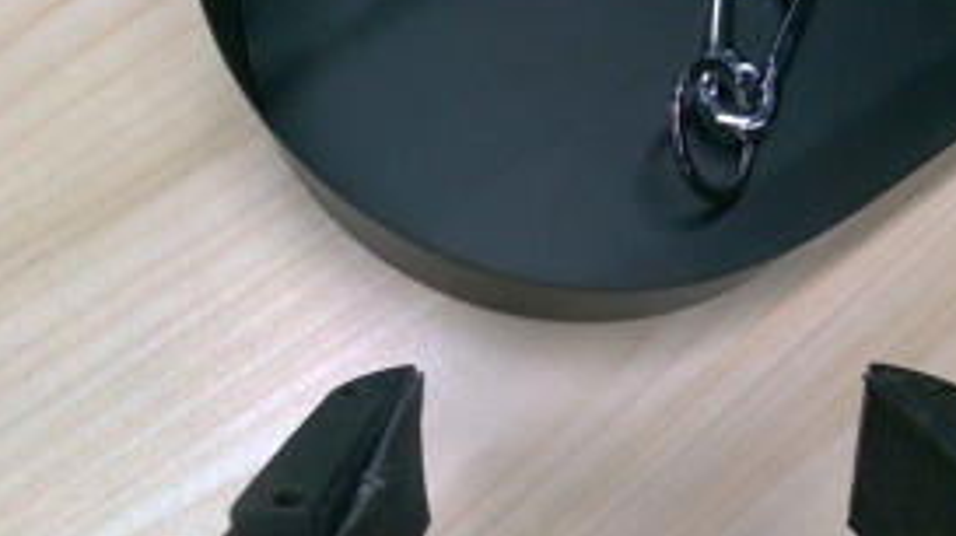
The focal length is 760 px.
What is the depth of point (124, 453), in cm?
15.1
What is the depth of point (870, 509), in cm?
9.7
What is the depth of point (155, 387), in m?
0.154
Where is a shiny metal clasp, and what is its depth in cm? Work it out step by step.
Position in the image: (730, 85)
Endpoints: (698, 59), (780, 90)
Span in pixels = sqrt((780 - 698)^2 + (90 - 59)^2) = 88 px
Actual span: about 2.0 cm
Distance = focal length * actual span / span in pixels = 760 * 2.0 / 88 = 17.3 cm
